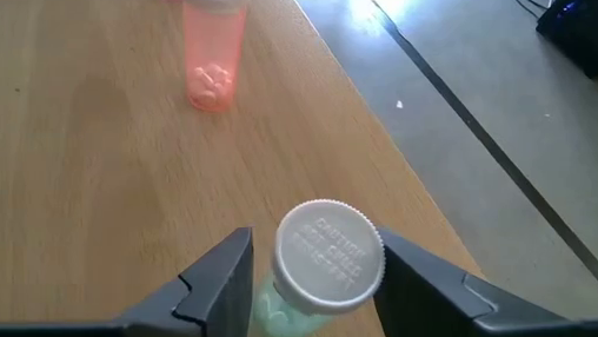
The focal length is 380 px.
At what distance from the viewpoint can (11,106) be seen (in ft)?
0.517

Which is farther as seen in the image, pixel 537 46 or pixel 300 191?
pixel 537 46

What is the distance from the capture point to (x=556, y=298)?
4.378 ft

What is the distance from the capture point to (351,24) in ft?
6.339

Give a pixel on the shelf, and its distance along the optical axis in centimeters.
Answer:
[35, 140], 15.2 centimeters

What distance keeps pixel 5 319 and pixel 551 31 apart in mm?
2776

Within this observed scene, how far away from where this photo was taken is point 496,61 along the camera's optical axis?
2.030 meters

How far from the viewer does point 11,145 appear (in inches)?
5.84

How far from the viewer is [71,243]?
0.134 metres

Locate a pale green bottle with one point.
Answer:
[316, 272]

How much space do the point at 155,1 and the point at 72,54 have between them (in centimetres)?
6.0

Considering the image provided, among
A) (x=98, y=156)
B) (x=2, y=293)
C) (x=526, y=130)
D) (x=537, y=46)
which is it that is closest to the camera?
(x=2, y=293)

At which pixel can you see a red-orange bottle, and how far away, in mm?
[213,35], 147 mm

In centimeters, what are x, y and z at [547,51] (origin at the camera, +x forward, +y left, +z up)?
(220.4, -138.9, 65.4)

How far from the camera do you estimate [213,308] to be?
0.199 feet

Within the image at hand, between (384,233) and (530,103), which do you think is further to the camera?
(530,103)

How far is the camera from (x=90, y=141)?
0.517ft

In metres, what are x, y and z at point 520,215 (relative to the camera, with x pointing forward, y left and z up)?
(1.502, -0.853, -0.180)

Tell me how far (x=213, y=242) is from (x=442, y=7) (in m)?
2.405

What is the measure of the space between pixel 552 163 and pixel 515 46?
0.780 meters
